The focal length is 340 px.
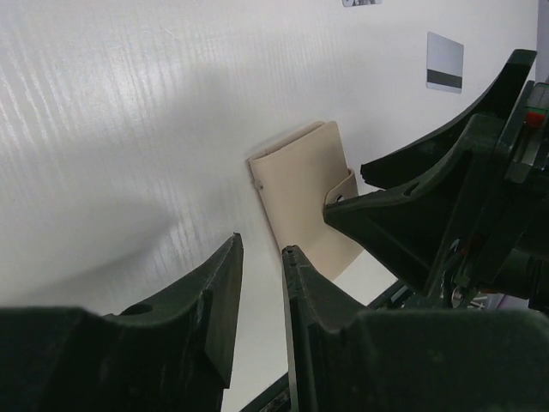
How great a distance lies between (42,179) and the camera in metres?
0.139

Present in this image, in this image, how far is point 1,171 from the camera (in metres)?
0.130

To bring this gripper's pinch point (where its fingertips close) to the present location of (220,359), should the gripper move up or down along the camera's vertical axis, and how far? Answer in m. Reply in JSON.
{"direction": "down", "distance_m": 0.029}

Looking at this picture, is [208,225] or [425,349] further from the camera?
[208,225]

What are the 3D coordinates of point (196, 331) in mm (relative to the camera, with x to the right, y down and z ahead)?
(-19, 28, 78)

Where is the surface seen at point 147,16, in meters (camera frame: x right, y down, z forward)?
(-0.062, -0.093, 0.159)

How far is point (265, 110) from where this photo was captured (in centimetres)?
21.0

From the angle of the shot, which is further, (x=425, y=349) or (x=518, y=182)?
(x=518, y=182)

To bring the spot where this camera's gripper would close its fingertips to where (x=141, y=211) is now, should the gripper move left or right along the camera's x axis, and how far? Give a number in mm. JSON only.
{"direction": "left", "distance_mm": 61}

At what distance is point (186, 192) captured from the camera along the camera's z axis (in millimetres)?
182

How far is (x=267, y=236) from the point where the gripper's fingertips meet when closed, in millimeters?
73

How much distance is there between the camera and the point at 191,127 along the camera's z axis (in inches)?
7.08

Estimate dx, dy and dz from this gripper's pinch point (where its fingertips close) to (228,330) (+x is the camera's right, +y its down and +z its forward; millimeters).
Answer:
(-12, 28, -20)

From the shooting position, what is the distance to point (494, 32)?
1.430 feet

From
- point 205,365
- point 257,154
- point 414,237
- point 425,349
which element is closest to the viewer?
point 425,349

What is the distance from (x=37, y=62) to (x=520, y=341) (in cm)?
17.3

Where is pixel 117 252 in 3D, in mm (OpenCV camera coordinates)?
(-77, 21, 162)

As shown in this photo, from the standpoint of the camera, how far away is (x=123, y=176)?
16.0cm

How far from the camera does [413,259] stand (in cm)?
19.4

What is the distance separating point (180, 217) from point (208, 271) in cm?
8.1

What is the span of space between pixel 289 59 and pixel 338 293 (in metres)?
0.176

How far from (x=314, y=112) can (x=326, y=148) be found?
1.19 inches

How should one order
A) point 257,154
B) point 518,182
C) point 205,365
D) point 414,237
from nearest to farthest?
point 205,365 < point 518,182 < point 414,237 < point 257,154

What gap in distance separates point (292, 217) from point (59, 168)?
0.128m

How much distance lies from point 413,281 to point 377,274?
130mm

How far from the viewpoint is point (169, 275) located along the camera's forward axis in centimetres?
18.1

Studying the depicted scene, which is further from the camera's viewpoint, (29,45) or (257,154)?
(257,154)
